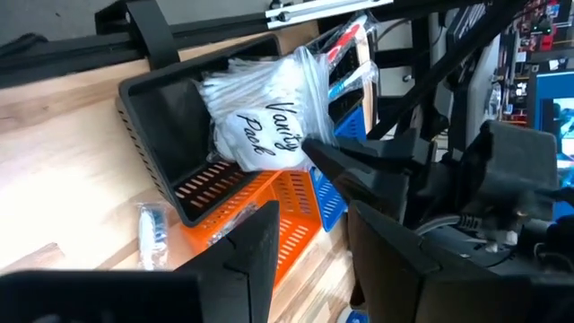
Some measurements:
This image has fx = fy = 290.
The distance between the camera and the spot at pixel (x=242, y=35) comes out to 11.8in.
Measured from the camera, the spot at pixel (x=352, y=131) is 17.3in away.
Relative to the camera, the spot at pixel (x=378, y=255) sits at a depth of 3.1in.
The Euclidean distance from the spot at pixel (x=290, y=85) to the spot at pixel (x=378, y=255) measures 7.5in.
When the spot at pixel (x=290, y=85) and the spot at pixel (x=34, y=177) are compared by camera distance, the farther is the spot at pixel (x=290, y=85).
